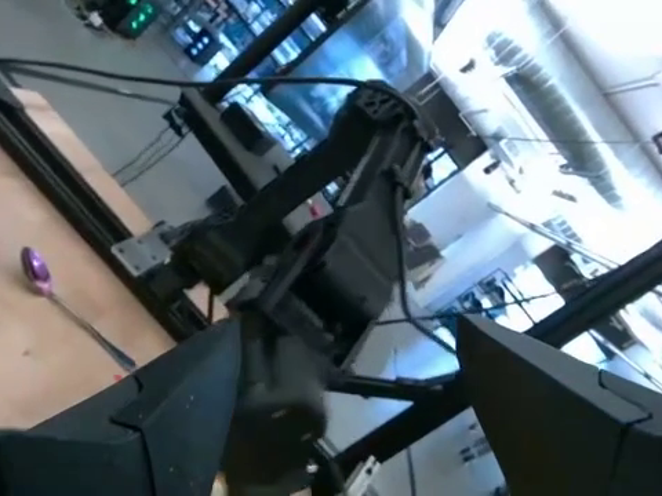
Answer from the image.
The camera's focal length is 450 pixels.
The point at x=624, y=212 from the point at x=617, y=90, distance?
1. 0.5 m
2. 1.1 m
3. 2.4 m
4. 0.2 m
=> 2
Say which is more distant from the camera: the point at x=424, y=467 or the point at x=442, y=35.
1. the point at x=442, y=35
2. the point at x=424, y=467
=> 1
Tell me: the point at x=76, y=46 or the point at x=322, y=47, which is nearer the camera?
1. the point at x=322, y=47
2. the point at x=76, y=46
=> 1
Would the point at x=617, y=90 be more than 9 m from the camera in this shot?
1. No
2. Yes
=> 1
For this photo, is the point at x=624, y=212 or the point at x=124, y=313 closer to the camera?
1. the point at x=624, y=212
2. the point at x=124, y=313
=> 2
Determine the distance from the point at x=322, y=47 to the point at x=424, y=467.
1. 3.5 m
2. 19.0 m
3. 10.8 m
4. 6.2 m
=> 1
